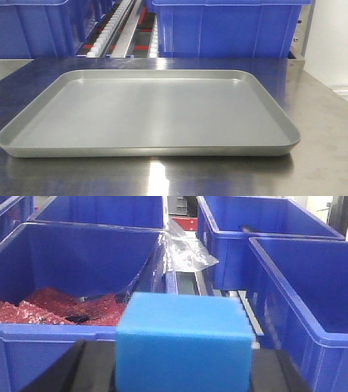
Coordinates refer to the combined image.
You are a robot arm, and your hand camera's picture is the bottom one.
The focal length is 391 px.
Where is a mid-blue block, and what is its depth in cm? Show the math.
Location: (182, 369)
Opposite edges: (116, 369), (248, 375)
Apparent size = √((248 - 116)² + (375 - 369)²) = 132 px
Real size ≈ 3.3 cm
Depth = focal length × real size / apparent size = 391 × 3.3 / 132 = 9.8 cm
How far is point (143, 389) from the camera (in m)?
0.099
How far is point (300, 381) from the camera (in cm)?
10.0
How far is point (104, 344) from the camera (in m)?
0.111
